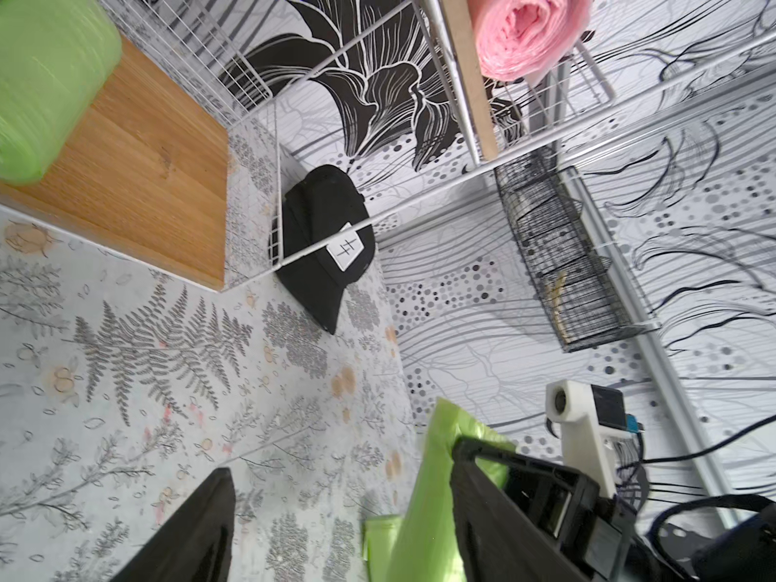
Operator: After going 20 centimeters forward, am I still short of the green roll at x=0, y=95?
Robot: no
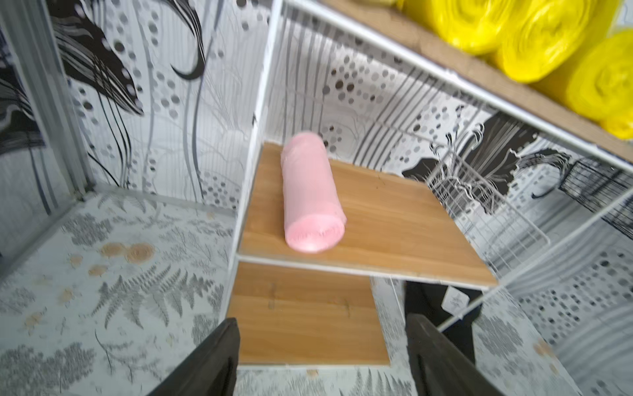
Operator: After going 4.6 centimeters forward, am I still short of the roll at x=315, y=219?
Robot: yes
